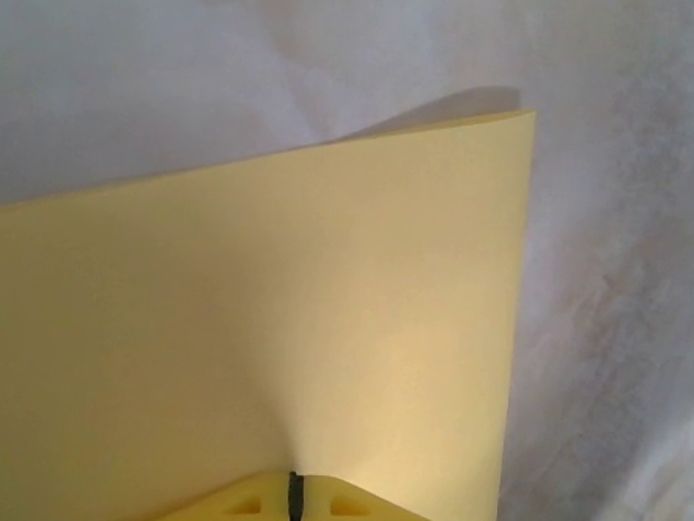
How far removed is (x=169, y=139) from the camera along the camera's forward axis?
0.067m

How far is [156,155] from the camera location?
6.7 centimetres

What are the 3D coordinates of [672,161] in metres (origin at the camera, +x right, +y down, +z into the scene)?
(0.082, -0.025, 0.165)

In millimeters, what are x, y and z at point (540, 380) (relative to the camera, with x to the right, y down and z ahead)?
(44, 27, 144)

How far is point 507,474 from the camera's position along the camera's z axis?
14.4 centimetres

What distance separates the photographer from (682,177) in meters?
0.172

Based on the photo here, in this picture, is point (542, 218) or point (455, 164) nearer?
point (455, 164)

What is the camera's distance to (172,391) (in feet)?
0.243

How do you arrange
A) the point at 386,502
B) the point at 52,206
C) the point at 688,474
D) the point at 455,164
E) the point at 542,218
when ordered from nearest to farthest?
the point at 52,206 → the point at 386,502 → the point at 455,164 → the point at 542,218 → the point at 688,474

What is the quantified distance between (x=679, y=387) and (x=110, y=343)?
0.205 meters

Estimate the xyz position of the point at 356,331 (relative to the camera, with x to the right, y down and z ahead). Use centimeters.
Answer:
(0.1, 1.1, 9.5)

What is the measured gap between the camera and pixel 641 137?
0.149 metres

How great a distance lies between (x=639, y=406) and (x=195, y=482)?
159 millimetres

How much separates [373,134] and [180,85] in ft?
0.103

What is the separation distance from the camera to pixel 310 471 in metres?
0.095

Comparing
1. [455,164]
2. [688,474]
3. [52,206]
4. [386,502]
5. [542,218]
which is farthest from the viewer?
[688,474]

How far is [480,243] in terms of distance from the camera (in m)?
0.112

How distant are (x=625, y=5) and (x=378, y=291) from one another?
3.23 inches

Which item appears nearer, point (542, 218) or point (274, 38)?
point (274, 38)

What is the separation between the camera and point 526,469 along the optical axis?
0.150 m

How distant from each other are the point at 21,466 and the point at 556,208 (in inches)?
4.23

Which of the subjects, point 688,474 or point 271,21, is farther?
point 688,474
